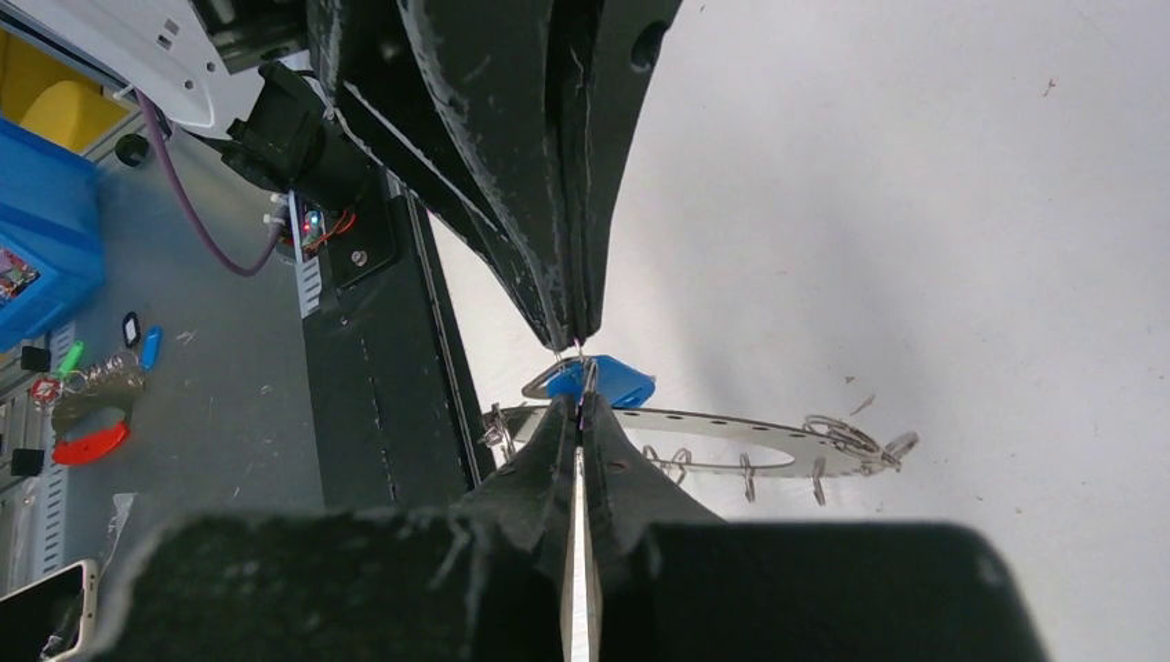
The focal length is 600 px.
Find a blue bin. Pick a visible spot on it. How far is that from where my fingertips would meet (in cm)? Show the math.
Where the fingertips would meet: pixel (580, 407), depth: about 14.9 cm
Blue bin: pixel (50, 237), depth: about 64.6 cm
Forward = object depth - fingertip depth = 64.6 - 14.9 = 49.7 cm
Right of the fingertips: about -58.6 cm
Down from the fingertips: about -12.6 cm
Total distance = sqrt(forward^2 + right^2 + down^2) = sqrt(49.7^2 + (-58.6)^2 + (-12.6)^2) = 77.9 cm
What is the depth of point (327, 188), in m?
0.508
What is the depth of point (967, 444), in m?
0.310
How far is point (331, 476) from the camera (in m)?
0.472
